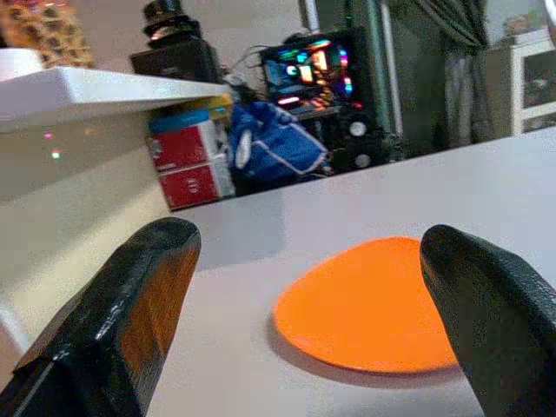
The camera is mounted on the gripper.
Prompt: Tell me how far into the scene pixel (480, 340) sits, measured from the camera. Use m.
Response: 0.075 m

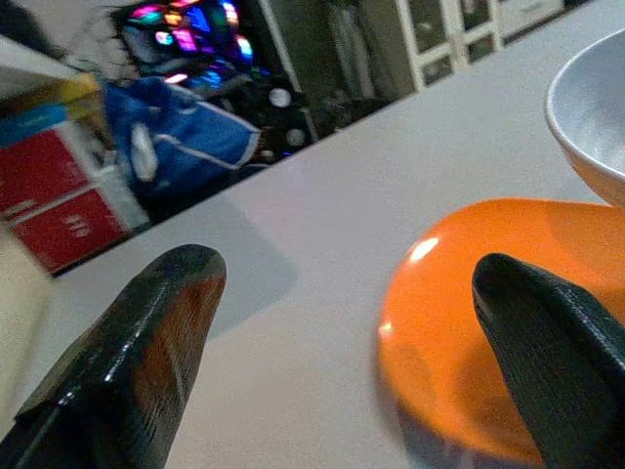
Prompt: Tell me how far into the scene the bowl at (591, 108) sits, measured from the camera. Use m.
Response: 0.217 m

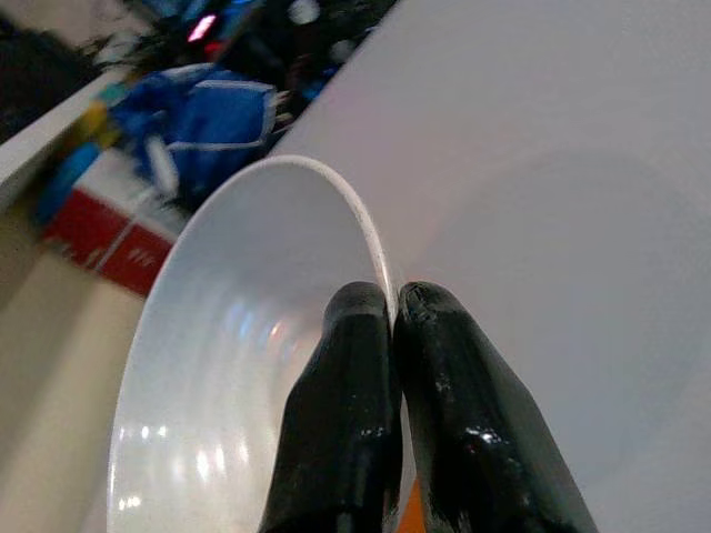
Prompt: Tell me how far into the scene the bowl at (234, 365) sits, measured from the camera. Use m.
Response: 0.208 m

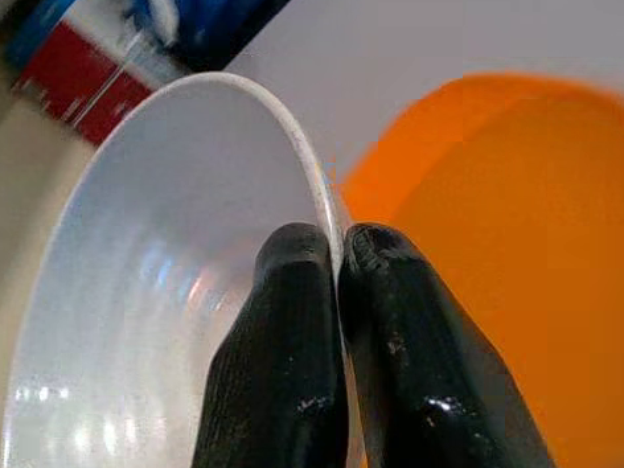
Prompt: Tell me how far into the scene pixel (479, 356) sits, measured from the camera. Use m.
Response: 0.066 m

